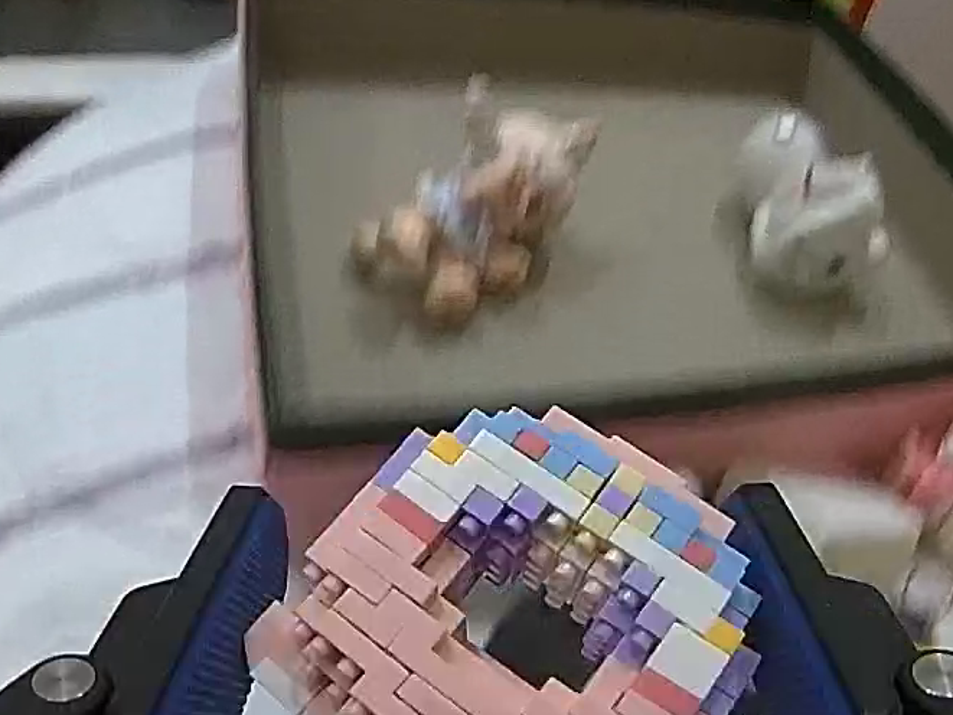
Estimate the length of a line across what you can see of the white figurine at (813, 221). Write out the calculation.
Actual size: about 7.3 cm
Edge pixels: (800, 110), (822, 298)
Size in pixels = sqrt((822 - 800)^2 + (298 - 110)^2) = 189 px
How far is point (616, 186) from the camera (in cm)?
35.4
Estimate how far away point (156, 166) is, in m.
0.32
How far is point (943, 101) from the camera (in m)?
1.58
